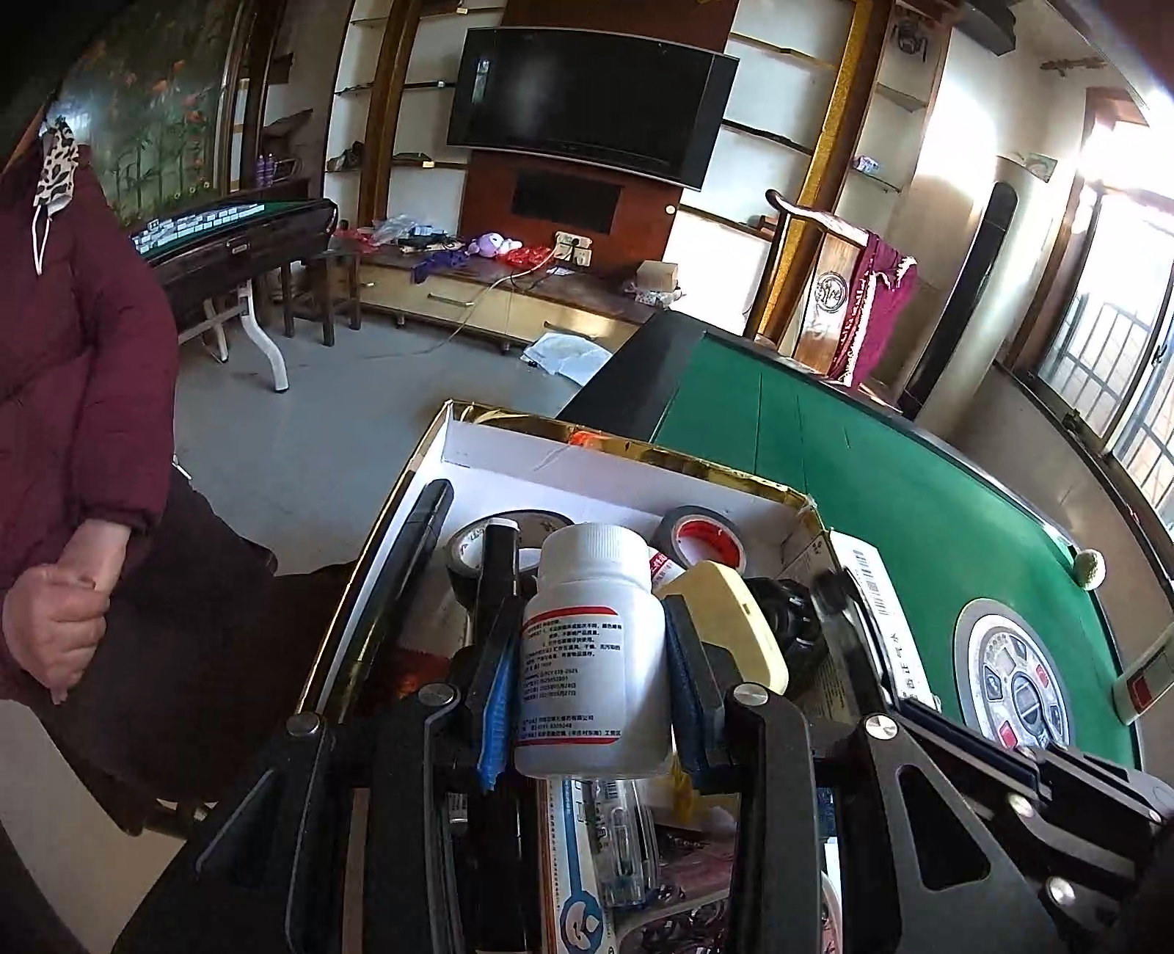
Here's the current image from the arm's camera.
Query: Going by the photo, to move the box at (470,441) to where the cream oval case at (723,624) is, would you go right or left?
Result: right
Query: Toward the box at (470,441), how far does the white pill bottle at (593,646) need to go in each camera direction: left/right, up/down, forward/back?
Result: 6.0 cm left, 5.9 cm up, 13.1 cm forward
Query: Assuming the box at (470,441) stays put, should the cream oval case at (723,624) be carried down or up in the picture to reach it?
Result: up
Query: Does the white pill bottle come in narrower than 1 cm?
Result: no
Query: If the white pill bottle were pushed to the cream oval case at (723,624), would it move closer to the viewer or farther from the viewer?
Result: farther
